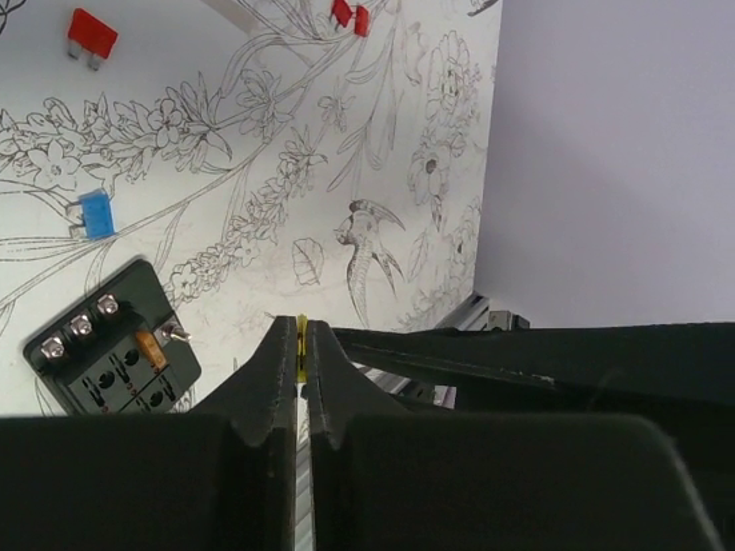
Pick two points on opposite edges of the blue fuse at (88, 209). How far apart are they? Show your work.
Real span ≈ 2.1 cm
Opposite edges: (86, 193), (93, 239)
Apparent span = sqrt((93 - 86)^2 + (239 - 193)^2) = 47 px
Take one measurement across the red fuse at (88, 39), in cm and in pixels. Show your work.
Real span ≈ 1.8 cm
Opposite edges: (78, 57), (99, 20)
Apparent span = sqrt((99 - 78)^2 + (57 - 20)^2) = 43 px
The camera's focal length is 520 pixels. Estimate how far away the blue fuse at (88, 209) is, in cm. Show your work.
Distance from the camera = focal length * real span / apparent span = 520 * 2.1 / 47 = 23.2 cm
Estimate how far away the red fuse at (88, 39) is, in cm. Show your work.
Distance from the camera = focal length * real span / apparent span = 520 * 1.8 / 43 = 21.8 cm
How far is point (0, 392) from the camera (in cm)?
21.7
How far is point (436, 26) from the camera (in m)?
0.470
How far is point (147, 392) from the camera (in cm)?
25.6
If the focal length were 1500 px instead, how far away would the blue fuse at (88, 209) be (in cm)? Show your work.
Distance from the camera = focal length * real span / apparent span = 1500 * 2.1 / 47 = 67.0 cm
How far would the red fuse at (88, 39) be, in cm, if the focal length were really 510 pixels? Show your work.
Distance from the camera = focal length * real span / apparent span = 510 * 1.8 / 43 = 21.3 cm
